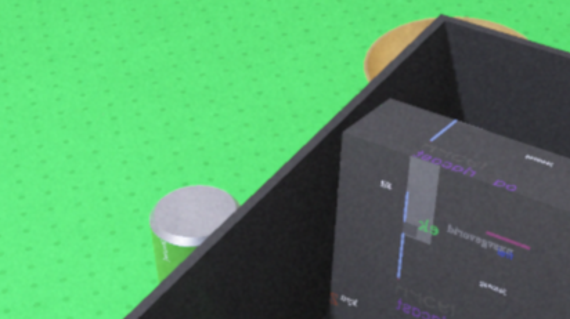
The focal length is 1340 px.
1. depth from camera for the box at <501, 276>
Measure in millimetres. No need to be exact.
873 millimeters
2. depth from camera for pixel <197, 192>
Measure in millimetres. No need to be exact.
974 millimeters
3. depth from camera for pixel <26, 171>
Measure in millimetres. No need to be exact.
1203 millimeters
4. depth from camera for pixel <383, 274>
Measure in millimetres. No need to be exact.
930 millimeters
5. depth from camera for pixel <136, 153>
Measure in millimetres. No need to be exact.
1216 millimeters
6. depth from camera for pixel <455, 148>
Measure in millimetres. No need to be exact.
888 millimeters
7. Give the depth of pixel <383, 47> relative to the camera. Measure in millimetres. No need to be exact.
1252 millimeters
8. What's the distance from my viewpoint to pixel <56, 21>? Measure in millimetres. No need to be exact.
1401 millimeters
